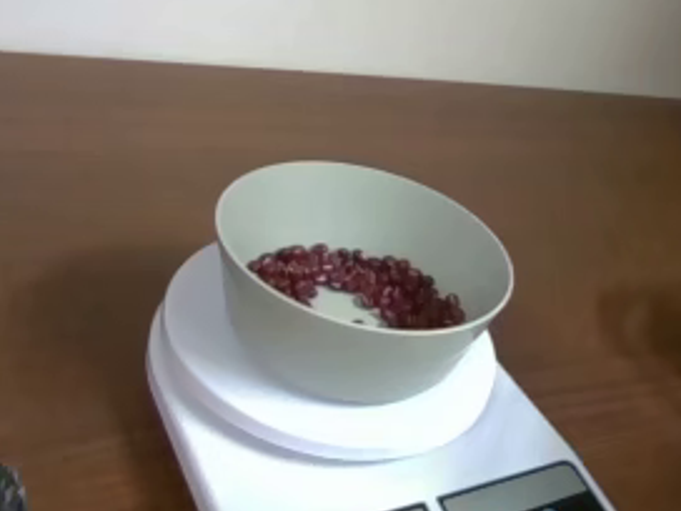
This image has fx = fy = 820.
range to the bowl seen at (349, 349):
0.280 m
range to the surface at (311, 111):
0.638 m
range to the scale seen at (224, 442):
0.300 m
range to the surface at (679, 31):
0.869 m
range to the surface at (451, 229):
0.361 m
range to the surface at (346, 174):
0.369 m
